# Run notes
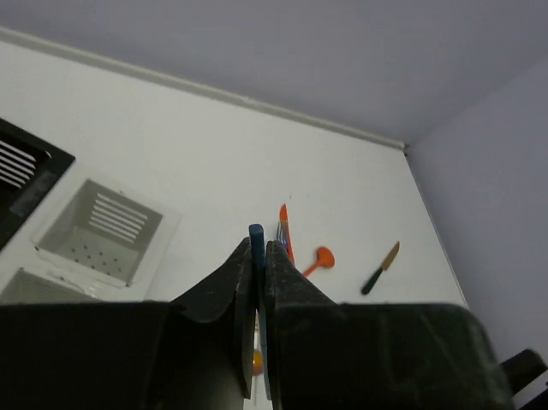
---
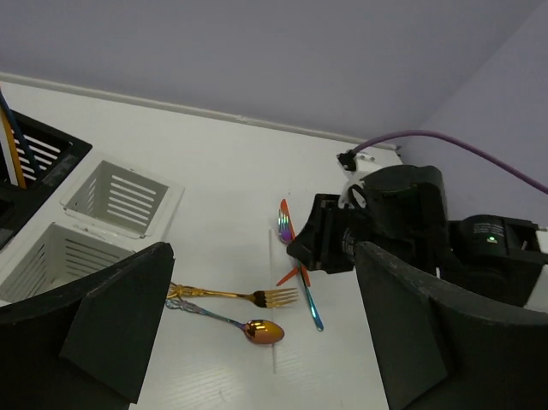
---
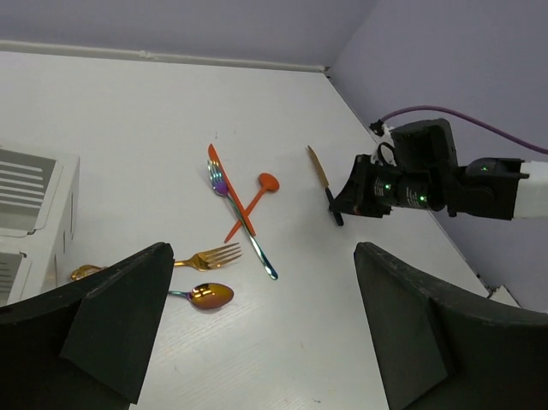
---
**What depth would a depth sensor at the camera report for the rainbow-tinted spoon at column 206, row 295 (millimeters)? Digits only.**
411

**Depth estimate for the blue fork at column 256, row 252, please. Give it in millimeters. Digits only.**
500

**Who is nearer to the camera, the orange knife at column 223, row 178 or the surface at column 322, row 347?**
surface at column 322, row 347

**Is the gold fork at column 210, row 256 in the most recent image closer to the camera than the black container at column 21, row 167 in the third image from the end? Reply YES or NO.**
NO

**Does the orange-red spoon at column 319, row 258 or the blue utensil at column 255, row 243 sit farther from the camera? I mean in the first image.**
orange-red spoon

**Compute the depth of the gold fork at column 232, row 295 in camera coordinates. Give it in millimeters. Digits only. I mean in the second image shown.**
468

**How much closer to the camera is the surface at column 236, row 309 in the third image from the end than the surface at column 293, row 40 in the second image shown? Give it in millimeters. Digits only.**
571

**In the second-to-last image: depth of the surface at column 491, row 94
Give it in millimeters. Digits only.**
828

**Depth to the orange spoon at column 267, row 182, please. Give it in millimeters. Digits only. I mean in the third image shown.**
578

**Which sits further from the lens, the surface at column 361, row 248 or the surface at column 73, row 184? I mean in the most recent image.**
surface at column 73, row 184

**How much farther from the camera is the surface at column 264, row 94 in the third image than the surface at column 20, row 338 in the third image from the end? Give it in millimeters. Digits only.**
709

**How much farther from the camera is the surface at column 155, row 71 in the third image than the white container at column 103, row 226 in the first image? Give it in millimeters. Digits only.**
251

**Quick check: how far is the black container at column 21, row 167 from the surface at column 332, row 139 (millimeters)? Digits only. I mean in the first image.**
610

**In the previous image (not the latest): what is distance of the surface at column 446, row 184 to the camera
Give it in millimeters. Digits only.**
927

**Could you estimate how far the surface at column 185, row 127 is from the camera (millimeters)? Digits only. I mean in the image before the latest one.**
651

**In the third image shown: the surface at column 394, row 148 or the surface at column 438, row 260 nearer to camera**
surface at column 394, row 148

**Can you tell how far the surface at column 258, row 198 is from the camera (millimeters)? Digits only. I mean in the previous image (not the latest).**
617

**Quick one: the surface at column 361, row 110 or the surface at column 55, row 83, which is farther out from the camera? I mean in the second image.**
surface at column 361, row 110

